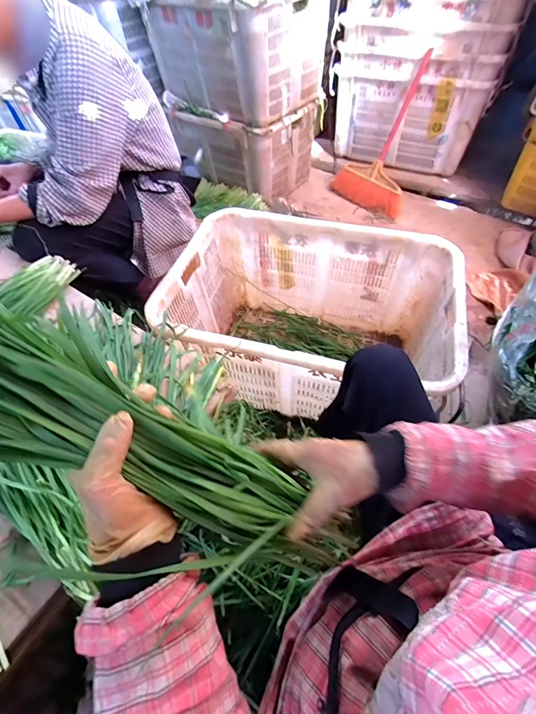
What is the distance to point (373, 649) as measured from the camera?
31.0 cm

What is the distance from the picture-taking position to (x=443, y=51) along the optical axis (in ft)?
4.07

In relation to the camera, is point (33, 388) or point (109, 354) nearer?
point (33, 388)

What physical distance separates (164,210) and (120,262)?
192 millimetres

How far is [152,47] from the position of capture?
1.29 metres

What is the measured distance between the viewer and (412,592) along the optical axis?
1.123 ft

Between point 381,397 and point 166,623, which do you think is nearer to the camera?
point 166,623

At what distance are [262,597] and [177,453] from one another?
371mm

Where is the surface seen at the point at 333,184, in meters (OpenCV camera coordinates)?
(0.308, -0.808, 1.584)

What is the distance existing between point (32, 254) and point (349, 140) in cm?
144.9

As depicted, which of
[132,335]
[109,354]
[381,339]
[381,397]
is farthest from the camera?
[381,339]

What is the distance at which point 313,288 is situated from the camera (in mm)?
1069

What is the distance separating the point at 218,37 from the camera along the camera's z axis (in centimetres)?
109.8

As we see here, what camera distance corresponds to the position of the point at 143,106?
0.83m

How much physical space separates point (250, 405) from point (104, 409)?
0.66 m

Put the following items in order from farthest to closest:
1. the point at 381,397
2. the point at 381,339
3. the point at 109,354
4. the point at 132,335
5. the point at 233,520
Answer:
the point at 381,339, the point at 132,335, the point at 109,354, the point at 381,397, the point at 233,520

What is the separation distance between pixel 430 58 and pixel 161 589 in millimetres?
1767

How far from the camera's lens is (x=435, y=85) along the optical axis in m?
1.27

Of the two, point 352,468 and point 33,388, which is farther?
point 352,468

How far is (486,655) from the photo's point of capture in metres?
0.20

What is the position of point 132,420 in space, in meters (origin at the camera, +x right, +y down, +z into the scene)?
(-0.108, 0.050, 0.267)

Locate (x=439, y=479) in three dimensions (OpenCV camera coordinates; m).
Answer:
(0.165, 0.119, 0.326)

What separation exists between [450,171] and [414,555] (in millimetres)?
1603
